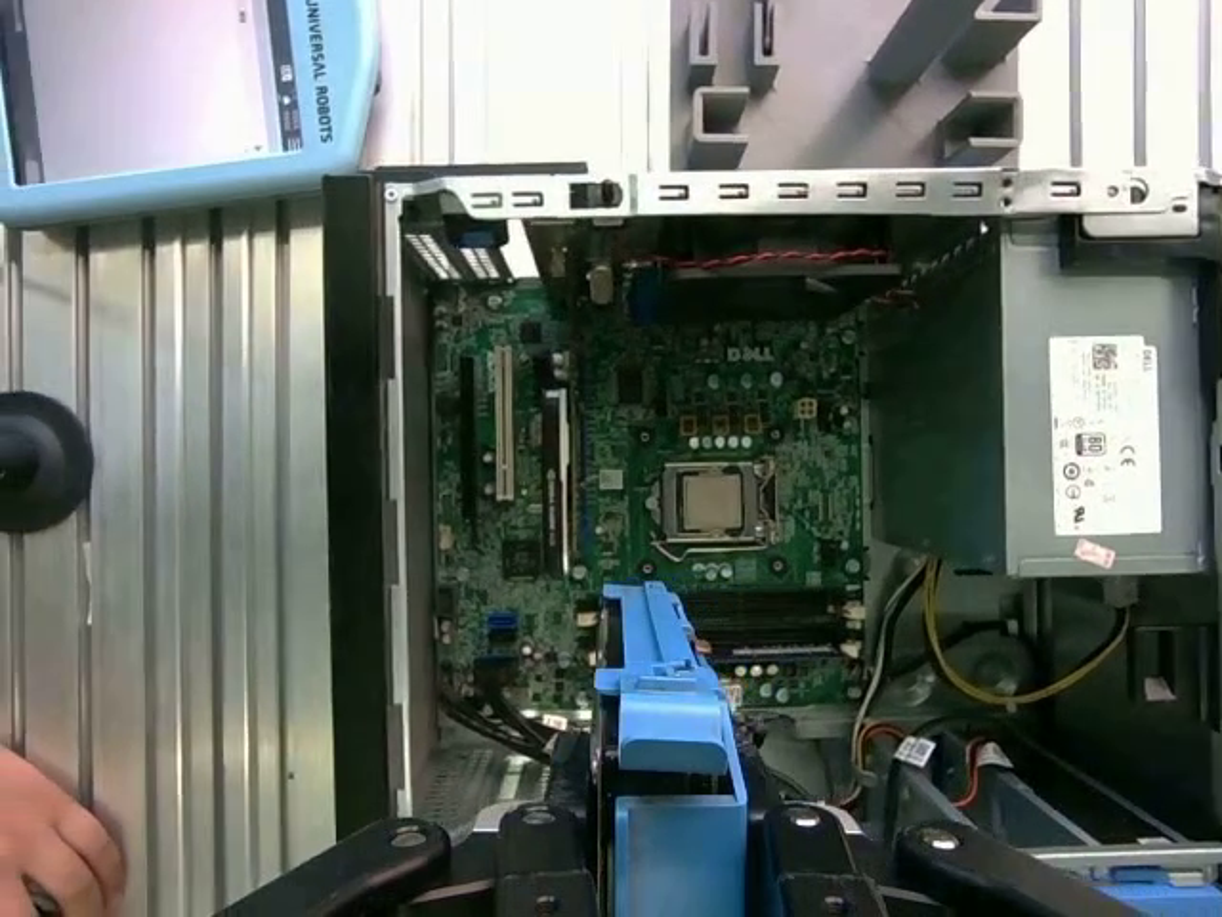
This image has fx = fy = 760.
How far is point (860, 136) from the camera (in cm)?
44.3
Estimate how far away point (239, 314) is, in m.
0.45
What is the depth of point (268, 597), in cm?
44.7
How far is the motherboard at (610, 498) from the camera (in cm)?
43.4
